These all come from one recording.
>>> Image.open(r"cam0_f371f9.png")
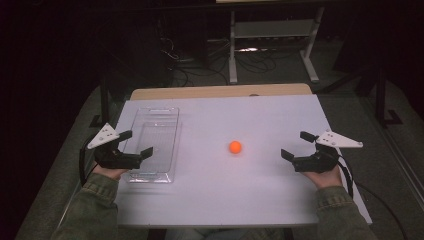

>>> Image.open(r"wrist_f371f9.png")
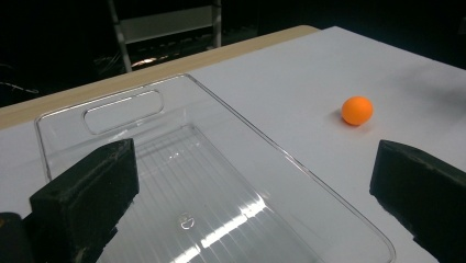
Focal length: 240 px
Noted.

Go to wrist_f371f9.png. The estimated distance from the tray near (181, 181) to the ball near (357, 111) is 25 cm.
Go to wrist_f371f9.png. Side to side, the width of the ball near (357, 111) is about 4 cm.
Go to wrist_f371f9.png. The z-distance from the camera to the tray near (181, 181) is 25 cm.
